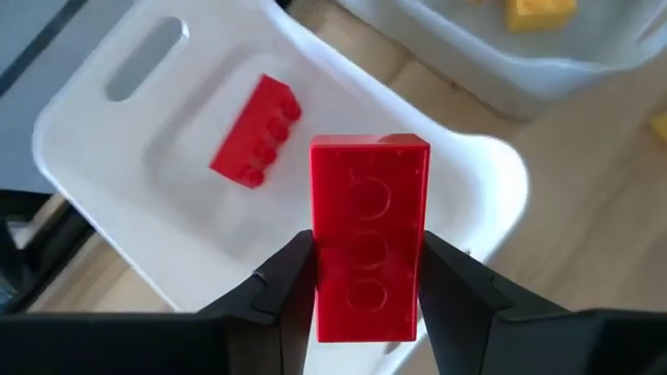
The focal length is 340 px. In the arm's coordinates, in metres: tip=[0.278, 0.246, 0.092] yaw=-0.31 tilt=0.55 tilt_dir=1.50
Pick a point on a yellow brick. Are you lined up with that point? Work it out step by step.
Yellow brick: at (534, 15)
Going straight down, the gripper lands at: (367, 249)
Gap right in the picture ~ 0.098 m
Gap up in the picture ~ 0.137 m
Picture right, in the arm's axes = (cos(yaw), sin(yaw)) = (cos(-0.31), sin(-0.31)) = (0.952, -0.305)
Picture up, in the arm's axes = (-sin(yaw), cos(yaw)) = (0.305, 0.952)
Move = gap right * picture right + gap up * picture up = 0.098 * (0.952, -0.305) + 0.137 * (0.305, 0.952) = (0.135, 0.101) m
Target = tip + move = (0.278, 0.246) + (0.135, 0.101) = (0.413, 0.347) m
Length of the move = sqrt(0.135**2 + 0.101**2) = 0.169 m
Lined up (within 0.02 m)? 0.169 >= 0.02, so no
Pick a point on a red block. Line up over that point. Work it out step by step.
Red block: at (369, 168)
Going straight down, the gripper lands at: (367, 249)
Gap right in the picture ~ 0.003 m
Gap up in the picture ~ 0.021 m
Picture right, in the arm's axes = (cos(yaw), sin(yaw)) = (cos(-0.31), sin(-0.31)) = (0.952, -0.305)
Picture up, in the arm's axes = (-sin(yaw), cos(yaw)) = (0.305, 0.952)
Move = gap right * picture right + gap up * picture up = 0.003 * (0.952, -0.305) + 0.021 * (0.305, 0.952) = (0.009, 0.019) m
Target = tip + move = (0.278, 0.246) + (0.009, 0.019) = (0.287, 0.265) m
Length of the move = sqrt(0.009**2 + 0.019**2) = 0.021 m
Lined up to begin with (within 0.02 m)? 0.021 >= 0.02, so no
